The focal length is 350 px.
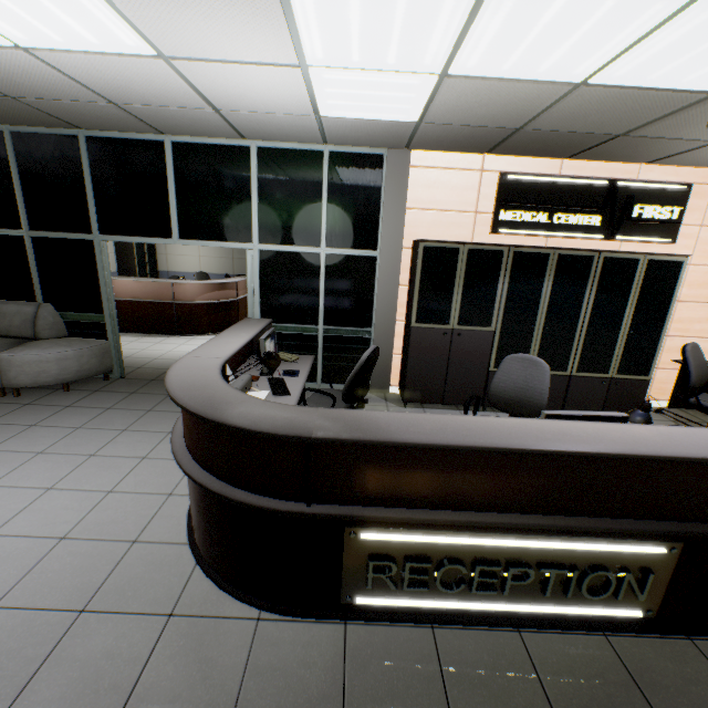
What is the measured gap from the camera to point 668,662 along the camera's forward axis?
193 cm

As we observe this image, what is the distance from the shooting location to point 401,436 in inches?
67.4

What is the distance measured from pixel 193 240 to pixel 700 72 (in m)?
5.09

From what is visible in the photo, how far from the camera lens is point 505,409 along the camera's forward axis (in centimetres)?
335

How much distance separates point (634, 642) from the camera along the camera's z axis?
202 cm

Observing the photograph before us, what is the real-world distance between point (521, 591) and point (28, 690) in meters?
2.50

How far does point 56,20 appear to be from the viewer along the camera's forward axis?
7.06 ft

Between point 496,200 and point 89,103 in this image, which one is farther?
point 496,200

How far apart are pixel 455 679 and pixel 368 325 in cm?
394

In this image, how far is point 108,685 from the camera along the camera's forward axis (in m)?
1.69

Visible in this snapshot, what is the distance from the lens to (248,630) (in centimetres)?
197

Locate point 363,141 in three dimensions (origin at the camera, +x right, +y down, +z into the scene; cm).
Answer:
(11, -251, 418)

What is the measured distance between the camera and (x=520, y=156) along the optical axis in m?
4.44

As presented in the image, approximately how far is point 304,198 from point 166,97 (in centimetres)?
180

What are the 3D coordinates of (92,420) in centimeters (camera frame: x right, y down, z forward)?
(-301, 77, 407)

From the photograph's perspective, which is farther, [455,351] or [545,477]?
[455,351]

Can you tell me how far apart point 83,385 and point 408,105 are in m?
5.40

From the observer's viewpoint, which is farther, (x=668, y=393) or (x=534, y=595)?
(x=668, y=393)

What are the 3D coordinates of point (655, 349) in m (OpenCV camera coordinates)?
(3.94, -0.07, 4.62)

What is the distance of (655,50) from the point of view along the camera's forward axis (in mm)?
2105

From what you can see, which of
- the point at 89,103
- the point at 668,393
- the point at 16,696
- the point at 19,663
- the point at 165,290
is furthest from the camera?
the point at 165,290

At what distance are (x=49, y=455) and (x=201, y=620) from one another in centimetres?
256

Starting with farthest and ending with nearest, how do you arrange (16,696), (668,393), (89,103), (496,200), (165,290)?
(165,290) > (668,393) > (496,200) > (89,103) > (16,696)
